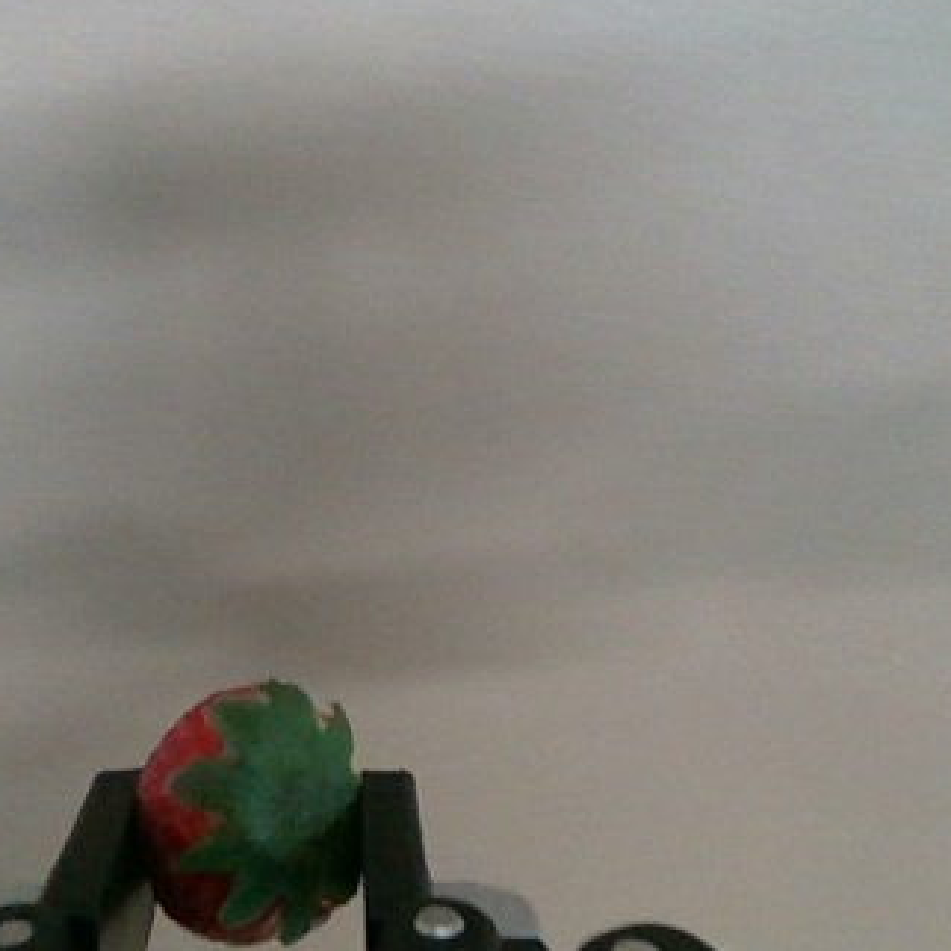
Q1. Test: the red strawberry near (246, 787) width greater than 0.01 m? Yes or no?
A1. yes

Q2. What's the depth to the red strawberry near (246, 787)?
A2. 135 mm

